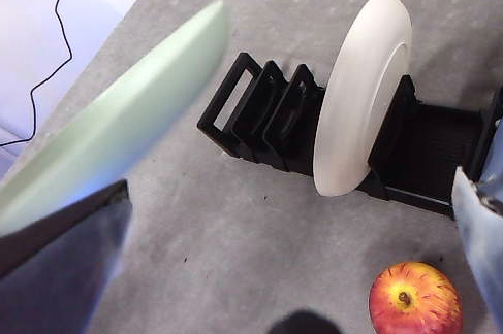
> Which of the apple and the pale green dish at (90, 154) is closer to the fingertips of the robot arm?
The pale green dish
